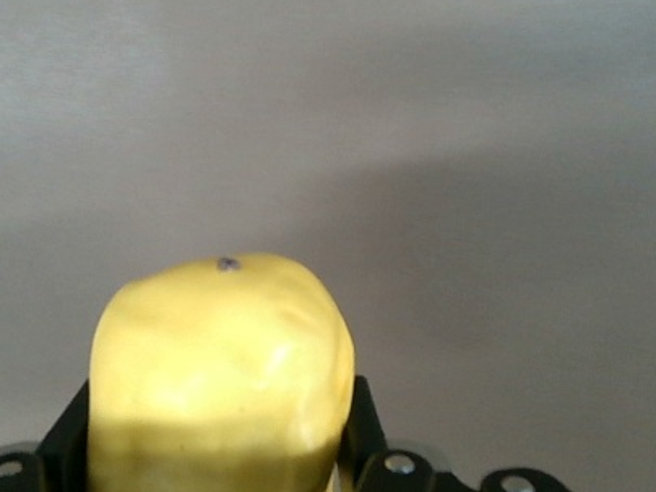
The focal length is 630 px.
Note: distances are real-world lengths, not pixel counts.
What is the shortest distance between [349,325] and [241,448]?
175 mm

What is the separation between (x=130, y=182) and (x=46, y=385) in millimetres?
110

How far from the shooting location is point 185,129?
26.9 centimetres

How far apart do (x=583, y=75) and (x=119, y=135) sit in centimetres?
20.1

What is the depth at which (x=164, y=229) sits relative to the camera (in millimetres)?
280

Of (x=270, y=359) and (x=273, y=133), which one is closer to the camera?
(x=270, y=359)

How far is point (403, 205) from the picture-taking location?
282 millimetres

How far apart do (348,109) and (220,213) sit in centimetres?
7.3

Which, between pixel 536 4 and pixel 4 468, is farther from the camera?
pixel 536 4

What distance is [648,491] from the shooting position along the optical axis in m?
0.323

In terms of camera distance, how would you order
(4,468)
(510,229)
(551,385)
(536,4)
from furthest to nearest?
(551,385)
(510,229)
(536,4)
(4,468)

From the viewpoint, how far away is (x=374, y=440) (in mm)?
131

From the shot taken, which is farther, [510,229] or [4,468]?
[510,229]

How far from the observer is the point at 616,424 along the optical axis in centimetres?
31.4

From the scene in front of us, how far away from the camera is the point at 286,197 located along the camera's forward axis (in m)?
0.279

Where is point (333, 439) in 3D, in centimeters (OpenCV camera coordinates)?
(0.1, 3.9, 13.2)

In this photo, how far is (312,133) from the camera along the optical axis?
10.72 inches

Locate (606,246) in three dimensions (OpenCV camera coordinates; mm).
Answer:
(122, -1, 291)

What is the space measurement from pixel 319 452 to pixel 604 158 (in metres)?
0.210

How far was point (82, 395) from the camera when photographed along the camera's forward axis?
0.143 meters

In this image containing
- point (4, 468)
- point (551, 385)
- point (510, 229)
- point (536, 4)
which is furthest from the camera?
point (551, 385)

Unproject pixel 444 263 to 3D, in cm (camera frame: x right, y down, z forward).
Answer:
(5.1, 0.8, 29.0)

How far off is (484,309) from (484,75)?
4.11 inches
